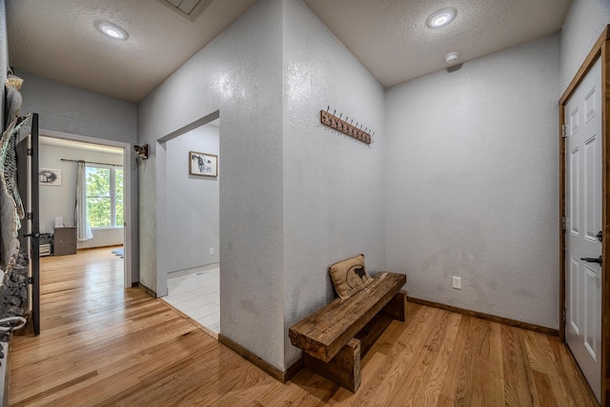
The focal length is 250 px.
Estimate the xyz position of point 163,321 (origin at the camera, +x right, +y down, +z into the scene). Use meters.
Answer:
(-1.45, 1.21, 2.51)

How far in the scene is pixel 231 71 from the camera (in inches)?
81.7

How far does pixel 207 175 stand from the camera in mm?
4473

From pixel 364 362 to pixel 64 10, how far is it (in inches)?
139

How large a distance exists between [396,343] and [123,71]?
155 inches

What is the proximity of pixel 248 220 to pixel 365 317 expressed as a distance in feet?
3.72

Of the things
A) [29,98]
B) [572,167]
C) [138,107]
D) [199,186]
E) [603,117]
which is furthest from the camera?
[199,186]

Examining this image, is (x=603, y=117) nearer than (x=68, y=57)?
Yes

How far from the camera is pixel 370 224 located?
275 centimetres

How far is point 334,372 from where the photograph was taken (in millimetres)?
1630

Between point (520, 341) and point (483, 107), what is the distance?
2175 millimetres

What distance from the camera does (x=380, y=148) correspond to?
9.87 ft

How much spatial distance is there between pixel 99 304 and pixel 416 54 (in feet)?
14.7

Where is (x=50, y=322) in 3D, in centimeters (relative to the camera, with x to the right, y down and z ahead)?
(-257, 120, 247)

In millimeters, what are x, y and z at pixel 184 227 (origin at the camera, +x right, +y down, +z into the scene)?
(-2023, 400, 4113)

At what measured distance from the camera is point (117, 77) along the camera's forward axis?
2877 millimetres

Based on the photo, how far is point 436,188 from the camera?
274cm

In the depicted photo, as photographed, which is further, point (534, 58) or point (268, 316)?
point (534, 58)

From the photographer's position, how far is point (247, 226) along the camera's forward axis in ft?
6.29

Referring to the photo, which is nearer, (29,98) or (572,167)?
(572,167)

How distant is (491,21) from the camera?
2.00 meters

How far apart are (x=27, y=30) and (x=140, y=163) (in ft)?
5.42

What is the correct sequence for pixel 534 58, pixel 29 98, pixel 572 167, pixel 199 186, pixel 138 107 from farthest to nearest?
pixel 199 186
pixel 138 107
pixel 29 98
pixel 534 58
pixel 572 167
